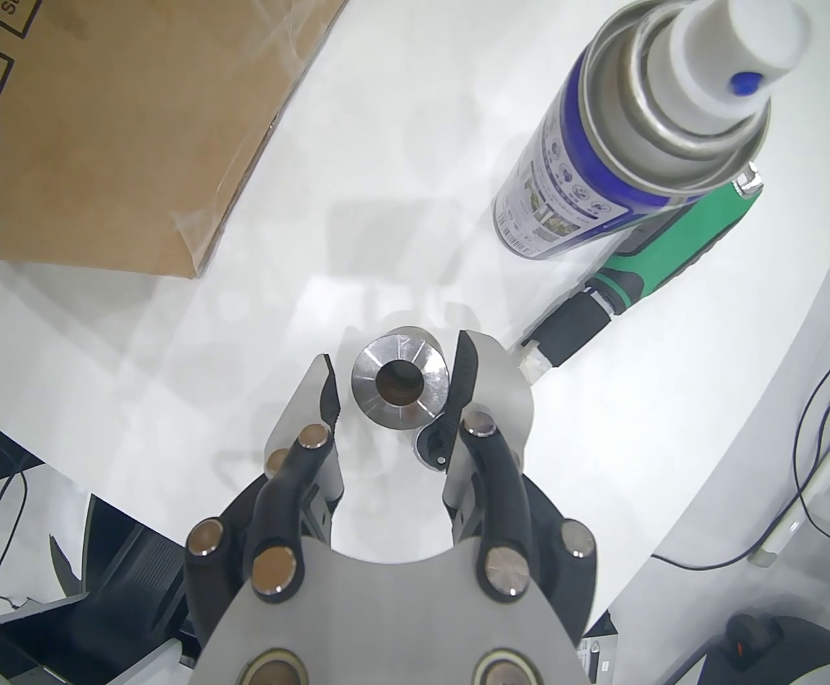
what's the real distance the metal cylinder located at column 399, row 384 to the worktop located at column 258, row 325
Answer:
Close to 10.0 centimeters.
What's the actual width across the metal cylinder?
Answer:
I'd say 3.6 centimeters.
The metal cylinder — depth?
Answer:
About 12.0 centimeters from the camera.
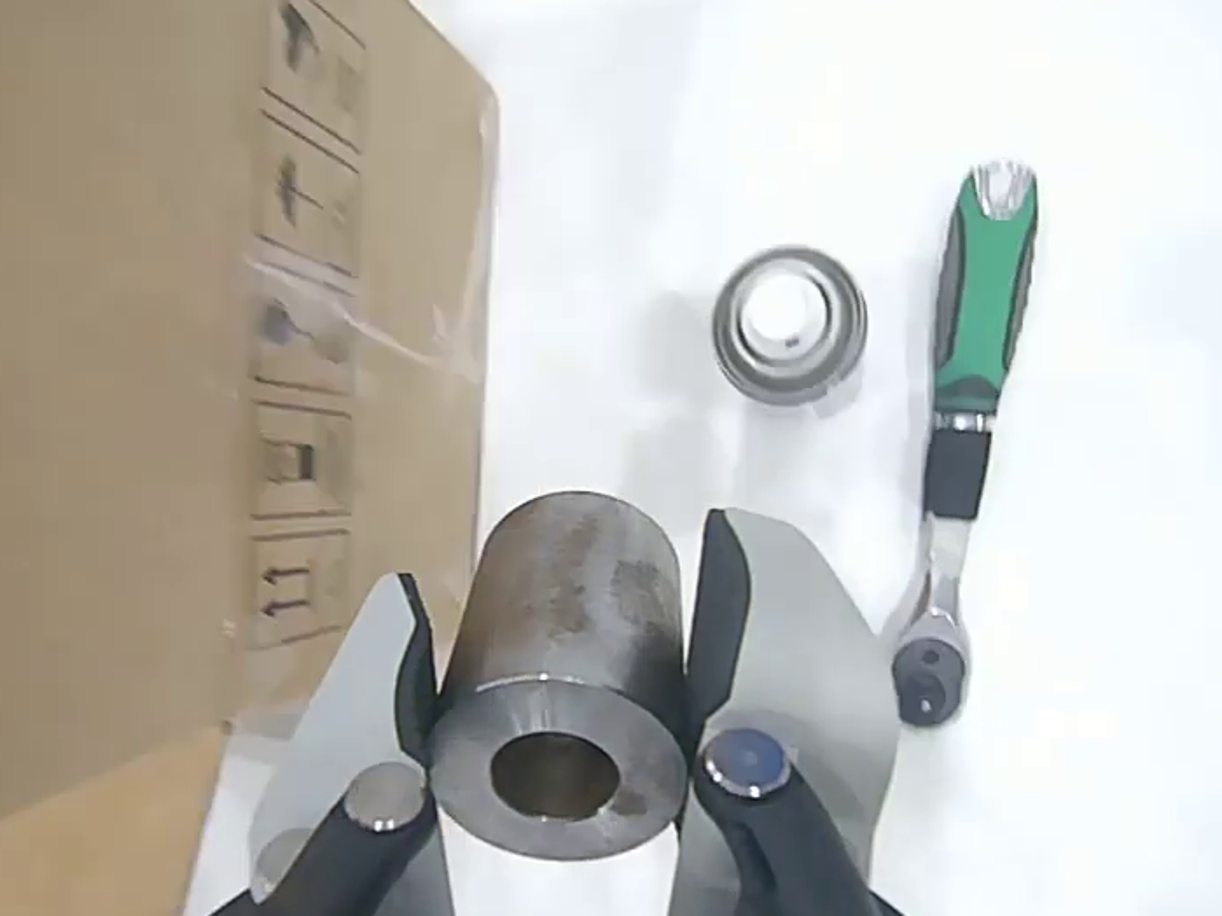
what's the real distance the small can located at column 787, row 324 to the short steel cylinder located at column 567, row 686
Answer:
Close to 16.1 centimeters.
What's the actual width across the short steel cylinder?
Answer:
I'd say 3.1 centimeters.
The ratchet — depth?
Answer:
About 30.1 centimeters from the camera.
